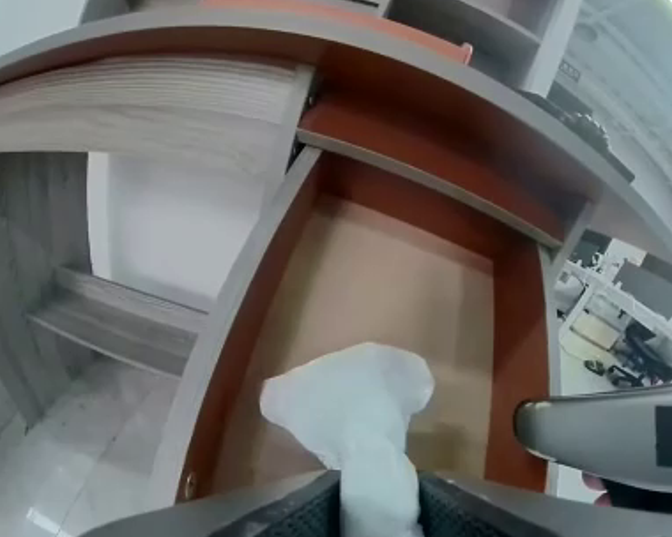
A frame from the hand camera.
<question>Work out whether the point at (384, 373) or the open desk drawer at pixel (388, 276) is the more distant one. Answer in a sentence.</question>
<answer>The open desk drawer at pixel (388, 276) is further away.</answer>
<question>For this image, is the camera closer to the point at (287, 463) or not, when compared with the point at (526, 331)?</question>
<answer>Yes</answer>
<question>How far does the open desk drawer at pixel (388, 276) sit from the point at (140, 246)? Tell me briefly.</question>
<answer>About 42.9cm.</answer>
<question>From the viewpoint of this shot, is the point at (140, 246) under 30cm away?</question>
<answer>No</answer>
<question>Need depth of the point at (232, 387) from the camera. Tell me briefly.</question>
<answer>12.7cm or so.</answer>
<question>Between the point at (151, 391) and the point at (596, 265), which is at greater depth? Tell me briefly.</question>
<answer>The point at (596, 265), by depth.</answer>
